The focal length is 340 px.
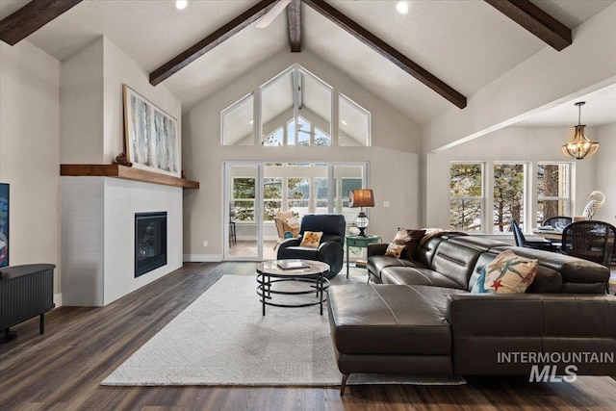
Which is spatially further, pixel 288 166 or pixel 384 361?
pixel 288 166

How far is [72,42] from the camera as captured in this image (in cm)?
385

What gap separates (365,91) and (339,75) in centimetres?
63

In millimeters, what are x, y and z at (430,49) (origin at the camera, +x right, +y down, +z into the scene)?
(1657, -2105, 4602)

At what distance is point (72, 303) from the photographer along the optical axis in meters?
3.95

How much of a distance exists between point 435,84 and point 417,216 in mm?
2802

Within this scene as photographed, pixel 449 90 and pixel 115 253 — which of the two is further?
pixel 449 90

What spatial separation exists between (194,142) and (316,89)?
2717mm

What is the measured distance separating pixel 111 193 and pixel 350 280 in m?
3.44

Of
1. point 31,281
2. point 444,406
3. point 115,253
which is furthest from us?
point 115,253

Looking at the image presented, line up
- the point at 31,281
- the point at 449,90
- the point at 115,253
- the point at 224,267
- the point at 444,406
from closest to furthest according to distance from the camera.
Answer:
the point at 444,406 < the point at 31,281 < the point at 115,253 < the point at 449,90 < the point at 224,267

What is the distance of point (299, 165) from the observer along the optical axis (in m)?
7.01

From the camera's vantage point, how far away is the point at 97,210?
3914mm

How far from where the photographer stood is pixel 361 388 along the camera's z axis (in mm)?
2188

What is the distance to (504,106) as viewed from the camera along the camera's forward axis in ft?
13.9

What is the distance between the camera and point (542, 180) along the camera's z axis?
7289 mm

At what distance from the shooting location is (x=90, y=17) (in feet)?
12.1

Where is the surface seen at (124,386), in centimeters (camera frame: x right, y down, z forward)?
(-119, 117, 221)

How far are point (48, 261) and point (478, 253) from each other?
4516 millimetres

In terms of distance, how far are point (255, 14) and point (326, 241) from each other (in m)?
3.56

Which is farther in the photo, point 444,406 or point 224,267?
point 224,267

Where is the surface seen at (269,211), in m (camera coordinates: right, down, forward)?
(-0.78, 0.12, 7.00)

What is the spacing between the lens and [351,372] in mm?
2080
